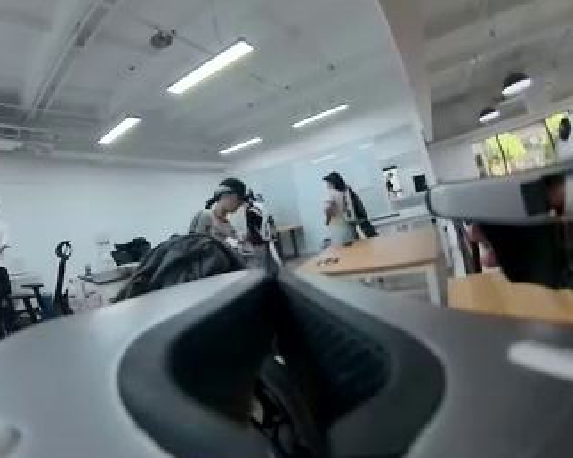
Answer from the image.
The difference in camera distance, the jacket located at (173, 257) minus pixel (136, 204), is -4.79 m.
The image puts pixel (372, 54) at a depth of 4.17 m.
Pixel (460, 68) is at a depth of 4.66 m.
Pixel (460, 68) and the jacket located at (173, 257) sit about 6.75 m from each other.
